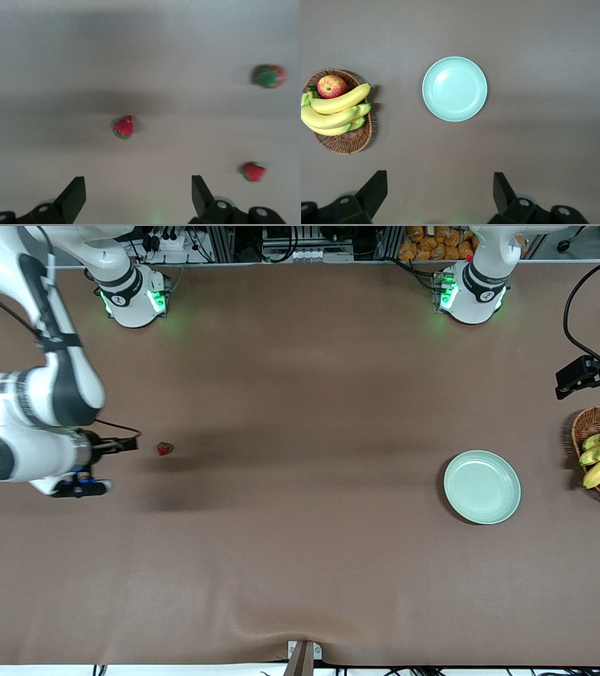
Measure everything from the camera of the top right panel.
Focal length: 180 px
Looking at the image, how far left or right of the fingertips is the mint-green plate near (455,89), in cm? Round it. 2 centimeters to the right
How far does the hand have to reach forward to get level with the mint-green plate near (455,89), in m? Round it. 0.42 meters
